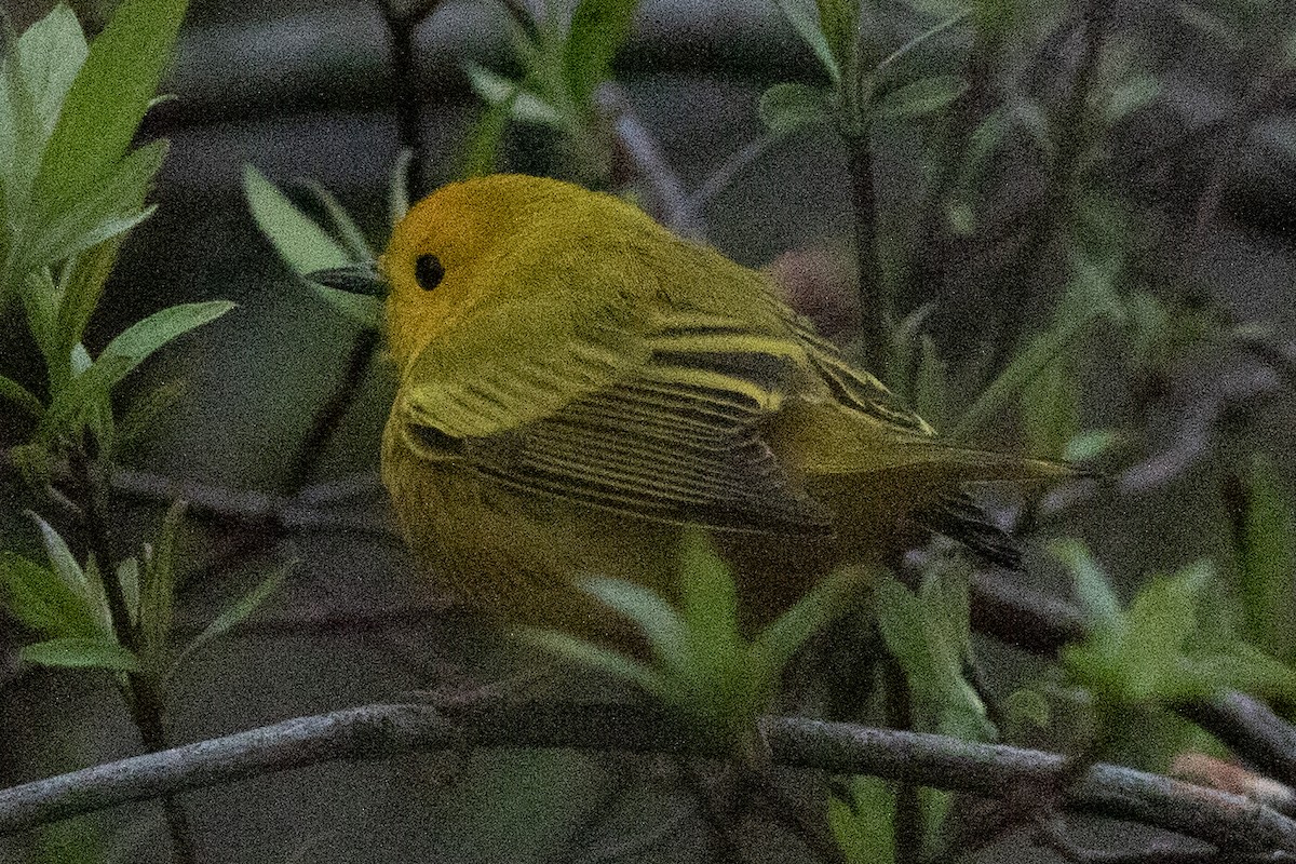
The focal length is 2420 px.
Before I pick it up, is the bird wider than 10 cm?
No
I'm wondering how far the green leaf at (1022,375) is from the plant stem at (867,251). A rough figure will do.
4 cm
Check the length of the green leaf at (1022,375). A rough figure will do.
3 cm
Tell me the distance from the viewpoint to the green leaf at (1022,375). A rough figure will do.
35 cm
